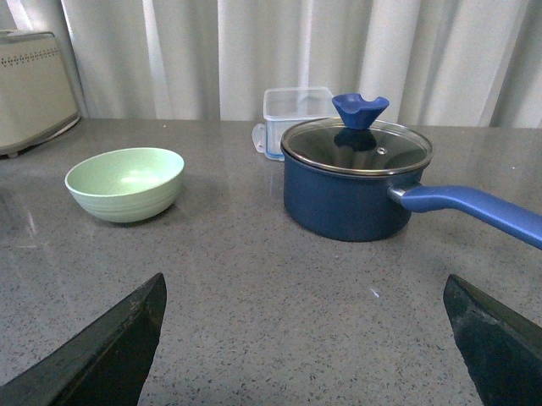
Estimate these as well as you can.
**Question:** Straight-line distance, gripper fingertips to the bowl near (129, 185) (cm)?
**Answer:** 42.1

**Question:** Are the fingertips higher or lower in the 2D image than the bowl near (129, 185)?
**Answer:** lower

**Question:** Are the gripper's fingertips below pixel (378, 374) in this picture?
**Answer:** no

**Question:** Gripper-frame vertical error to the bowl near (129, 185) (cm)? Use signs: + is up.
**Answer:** -13.7

